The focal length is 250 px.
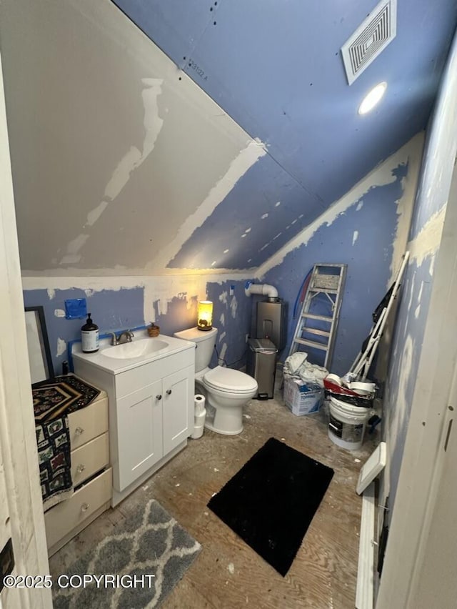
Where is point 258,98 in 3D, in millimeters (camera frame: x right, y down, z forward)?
(124, -861, 1027)

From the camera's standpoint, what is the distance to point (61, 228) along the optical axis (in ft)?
3.68

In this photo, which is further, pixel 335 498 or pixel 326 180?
pixel 326 180

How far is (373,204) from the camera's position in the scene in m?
2.33

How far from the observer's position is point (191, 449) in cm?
182

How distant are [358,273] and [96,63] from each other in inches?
97.0

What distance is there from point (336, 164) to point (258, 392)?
2.14 m

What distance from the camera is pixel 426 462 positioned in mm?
422

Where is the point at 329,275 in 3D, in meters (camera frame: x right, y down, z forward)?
(1.08, -0.31, 2.61)

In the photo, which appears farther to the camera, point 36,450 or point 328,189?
point 328,189

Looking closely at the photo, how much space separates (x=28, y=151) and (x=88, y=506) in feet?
5.27

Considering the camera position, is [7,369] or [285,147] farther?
[285,147]

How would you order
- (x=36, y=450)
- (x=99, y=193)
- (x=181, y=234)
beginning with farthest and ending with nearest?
(x=181, y=234), (x=99, y=193), (x=36, y=450)

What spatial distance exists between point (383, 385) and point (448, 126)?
208cm

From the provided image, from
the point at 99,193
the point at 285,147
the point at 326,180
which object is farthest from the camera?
the point at 326,180

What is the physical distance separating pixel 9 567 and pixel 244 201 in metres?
1.71

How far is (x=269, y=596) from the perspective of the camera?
1040 mm

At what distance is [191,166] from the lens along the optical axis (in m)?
1.19

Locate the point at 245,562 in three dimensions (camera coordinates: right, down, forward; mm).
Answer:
(79, 1209, 1147)

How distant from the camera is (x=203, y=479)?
61.9 inches

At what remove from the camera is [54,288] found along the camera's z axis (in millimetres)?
1357

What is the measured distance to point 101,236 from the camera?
1.28m

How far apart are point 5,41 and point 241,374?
2012 mm
